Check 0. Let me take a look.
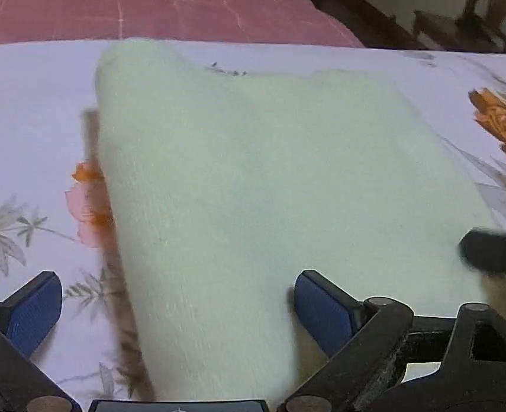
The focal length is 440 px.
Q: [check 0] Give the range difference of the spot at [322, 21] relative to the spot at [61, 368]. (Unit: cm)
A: Roughly 104.6 cm.
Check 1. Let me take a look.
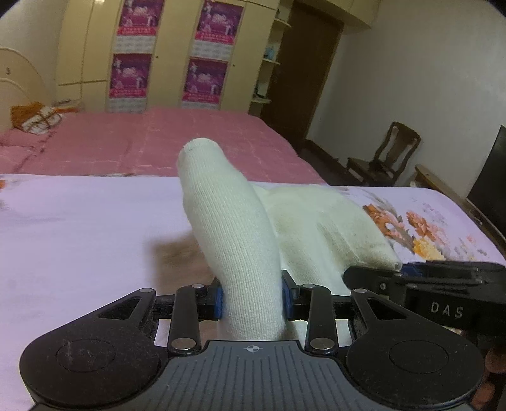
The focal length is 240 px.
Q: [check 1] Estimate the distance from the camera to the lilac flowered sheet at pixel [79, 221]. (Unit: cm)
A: Close to 26.3 cm.
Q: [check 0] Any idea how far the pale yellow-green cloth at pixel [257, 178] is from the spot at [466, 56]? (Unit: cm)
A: It comes to 42.0 cm.
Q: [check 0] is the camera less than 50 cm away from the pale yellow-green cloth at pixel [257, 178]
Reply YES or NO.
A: YES.
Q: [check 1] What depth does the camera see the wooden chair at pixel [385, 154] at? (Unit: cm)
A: The depth is 225.2 cm.
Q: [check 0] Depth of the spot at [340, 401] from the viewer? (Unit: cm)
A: Its depth is about 6.9 cm.
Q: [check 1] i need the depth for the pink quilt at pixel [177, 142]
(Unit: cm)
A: I'd estimate 115.8 cm.
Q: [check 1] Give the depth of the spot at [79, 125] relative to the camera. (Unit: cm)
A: Its depth is about 123.5 cm.
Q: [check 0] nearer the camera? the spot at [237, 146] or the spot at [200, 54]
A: It looks like the spot at [237, 146] is nearer.
